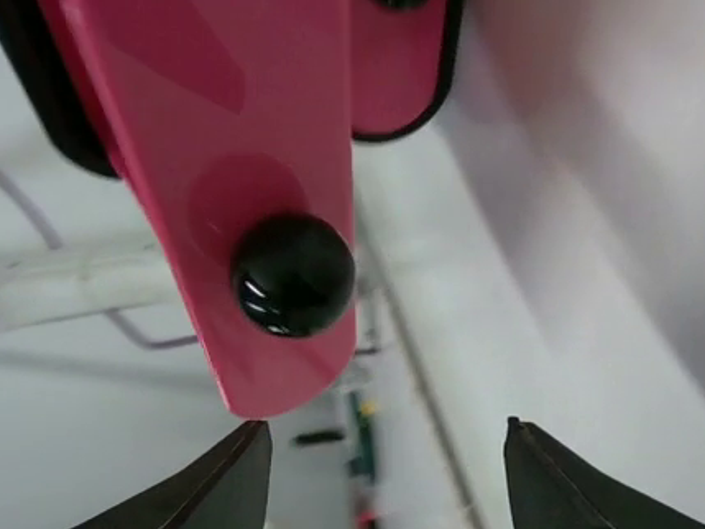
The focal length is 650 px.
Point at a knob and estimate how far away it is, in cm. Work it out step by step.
Location: (294, 273)
Opposite edges: (293, 212), (293, 337)
Apparent size = 337 - 212 = 125 px
Physical size ≈ 3.0 cm
Depth = focal length × physical size / apparent size = 650 × 3.0 / 125 = 15.6 cm
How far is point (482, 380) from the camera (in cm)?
35.3
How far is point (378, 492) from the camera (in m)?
0.90
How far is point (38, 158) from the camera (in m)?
0.89
